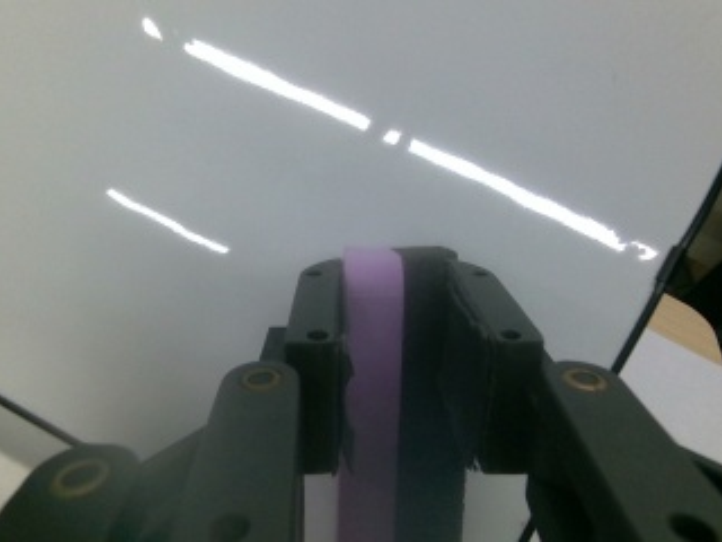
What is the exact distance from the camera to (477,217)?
0.508 ft

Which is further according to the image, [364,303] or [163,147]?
[163,147]

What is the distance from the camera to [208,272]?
15.8 centimetres

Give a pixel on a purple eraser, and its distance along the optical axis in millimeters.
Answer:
(375, 373), 107 millimeters

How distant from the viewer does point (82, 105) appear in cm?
16.0

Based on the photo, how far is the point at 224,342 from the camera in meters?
0.157

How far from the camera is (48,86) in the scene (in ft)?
0.527

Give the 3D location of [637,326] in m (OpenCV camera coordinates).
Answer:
(0.086, 0.017, 0.154)

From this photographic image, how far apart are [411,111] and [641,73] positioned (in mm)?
72

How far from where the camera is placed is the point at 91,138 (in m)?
0.160

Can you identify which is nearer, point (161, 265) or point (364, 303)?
point (364, 303)

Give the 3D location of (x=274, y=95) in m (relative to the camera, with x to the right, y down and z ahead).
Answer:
(-0.028, -0.057, 0.158)

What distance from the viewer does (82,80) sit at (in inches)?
6.31

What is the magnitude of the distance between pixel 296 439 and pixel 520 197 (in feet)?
0.387

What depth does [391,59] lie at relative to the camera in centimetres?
15.7

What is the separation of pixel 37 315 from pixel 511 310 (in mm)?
153

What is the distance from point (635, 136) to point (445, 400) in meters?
0.108

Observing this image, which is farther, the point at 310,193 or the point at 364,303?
the point at 310,193
